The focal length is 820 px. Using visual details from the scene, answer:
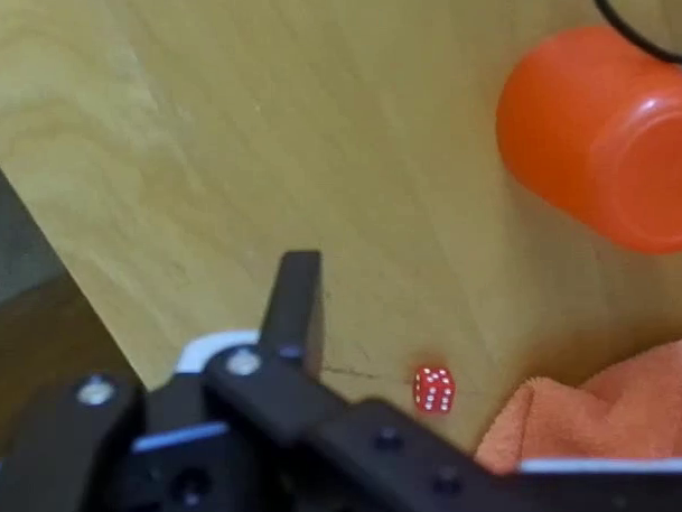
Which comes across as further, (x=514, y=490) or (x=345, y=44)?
(x=345, y=44)

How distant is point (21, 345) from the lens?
131.1cm

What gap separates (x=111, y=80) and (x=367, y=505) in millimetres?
267

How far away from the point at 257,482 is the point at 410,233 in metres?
0.24

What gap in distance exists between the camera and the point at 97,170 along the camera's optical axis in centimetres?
33.2

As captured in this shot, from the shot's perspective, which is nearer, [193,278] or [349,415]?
[349,415]

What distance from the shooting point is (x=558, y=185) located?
11.58 inches

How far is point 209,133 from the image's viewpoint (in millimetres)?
330

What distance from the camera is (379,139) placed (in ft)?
1.10

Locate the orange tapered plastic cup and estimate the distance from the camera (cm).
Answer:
(625, 142), 25.8 cm

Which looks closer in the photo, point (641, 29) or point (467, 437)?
point (641, 29)

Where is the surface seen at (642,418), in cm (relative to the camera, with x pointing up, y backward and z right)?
(-7.1, -36.1, 13.3)

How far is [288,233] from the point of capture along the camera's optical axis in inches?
13.77

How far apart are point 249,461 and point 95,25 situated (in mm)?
239

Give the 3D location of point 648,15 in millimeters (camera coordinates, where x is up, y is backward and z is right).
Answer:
(99, -326, 127)

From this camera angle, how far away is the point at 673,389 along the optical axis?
368 millimetres

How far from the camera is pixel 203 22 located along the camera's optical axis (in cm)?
31.3
